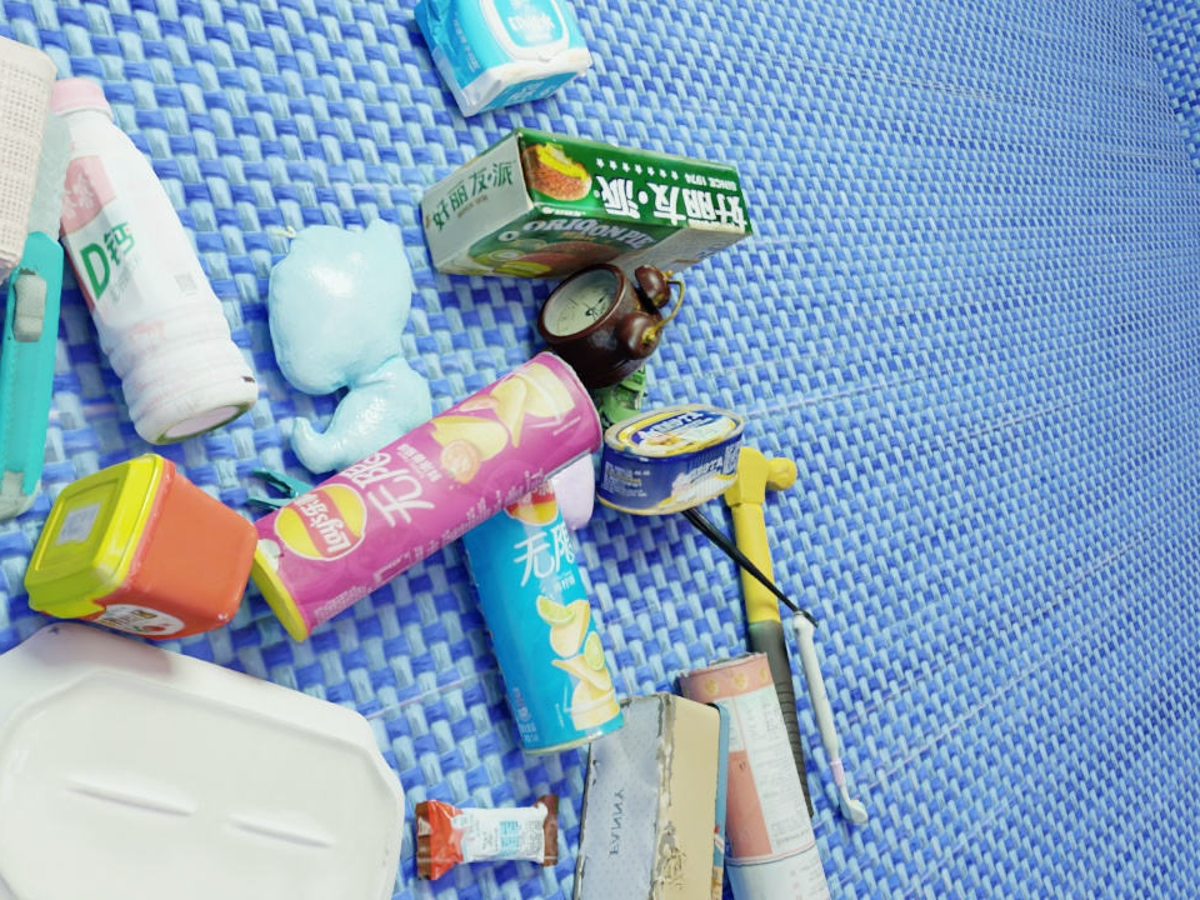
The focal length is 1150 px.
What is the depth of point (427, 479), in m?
0.622
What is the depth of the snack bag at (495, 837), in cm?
69.9
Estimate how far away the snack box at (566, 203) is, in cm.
85.1
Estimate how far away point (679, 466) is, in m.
0.832
